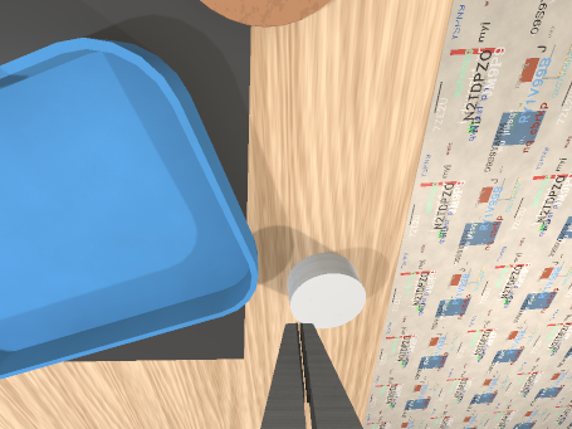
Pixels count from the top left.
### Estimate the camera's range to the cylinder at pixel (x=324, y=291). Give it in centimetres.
20.1 cm.

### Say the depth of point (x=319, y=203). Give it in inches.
7.5 in.

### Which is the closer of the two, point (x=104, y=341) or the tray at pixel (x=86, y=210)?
The tray at pixel (x=86, y=210).

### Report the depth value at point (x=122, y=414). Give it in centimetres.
29.5 cm.

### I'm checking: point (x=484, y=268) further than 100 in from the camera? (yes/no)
No.

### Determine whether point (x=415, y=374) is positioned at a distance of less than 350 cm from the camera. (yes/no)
Yes.

